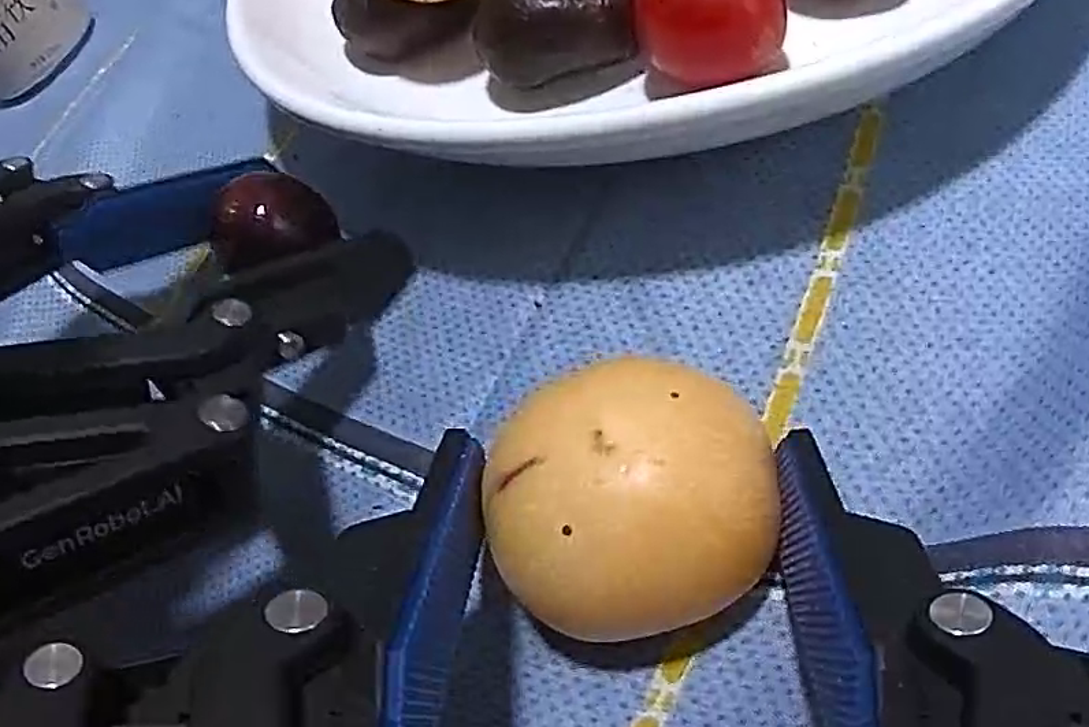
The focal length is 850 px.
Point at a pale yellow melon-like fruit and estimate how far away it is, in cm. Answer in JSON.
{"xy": [632, 514], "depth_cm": 10.1}
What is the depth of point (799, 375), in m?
0.139
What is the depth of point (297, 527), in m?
0.146
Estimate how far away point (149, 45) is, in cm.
28.5
